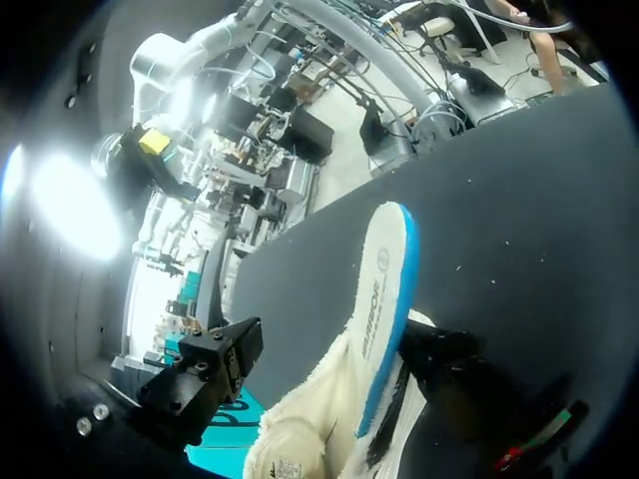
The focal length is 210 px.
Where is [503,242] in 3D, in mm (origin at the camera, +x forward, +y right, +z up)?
(116, 132, 3)

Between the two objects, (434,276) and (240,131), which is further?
(240,131)

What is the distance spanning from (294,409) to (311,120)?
229.6 centimetres

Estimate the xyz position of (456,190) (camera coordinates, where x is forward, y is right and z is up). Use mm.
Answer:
(160, 118, 51)

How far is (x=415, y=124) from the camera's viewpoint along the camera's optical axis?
0.706 m

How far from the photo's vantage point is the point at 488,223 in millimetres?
129

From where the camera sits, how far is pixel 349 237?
0.261 metres

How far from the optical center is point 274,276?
0.406m

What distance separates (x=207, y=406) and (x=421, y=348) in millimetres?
86

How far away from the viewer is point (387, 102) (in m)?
0.610

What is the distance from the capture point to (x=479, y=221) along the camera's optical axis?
5.38 inches

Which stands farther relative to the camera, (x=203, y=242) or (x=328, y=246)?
(x=203, y=242)

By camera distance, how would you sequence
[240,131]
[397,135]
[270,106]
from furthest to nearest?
[270,106], [240,131], [397,135]

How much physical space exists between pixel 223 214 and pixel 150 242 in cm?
213.5

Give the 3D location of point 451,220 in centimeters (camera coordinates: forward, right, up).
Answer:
(15.9, 10.9, 2.3)

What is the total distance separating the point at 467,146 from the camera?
157mm

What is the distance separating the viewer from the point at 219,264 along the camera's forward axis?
1.120 m

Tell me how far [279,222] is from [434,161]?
210.8 centimetres

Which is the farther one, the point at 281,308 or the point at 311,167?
the point at 311,167

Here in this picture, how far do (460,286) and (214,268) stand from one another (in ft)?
4.324

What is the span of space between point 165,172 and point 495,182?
15.70 inches

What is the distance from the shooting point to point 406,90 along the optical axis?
651 mm

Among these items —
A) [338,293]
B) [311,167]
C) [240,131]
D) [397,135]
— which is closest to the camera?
[338,293]
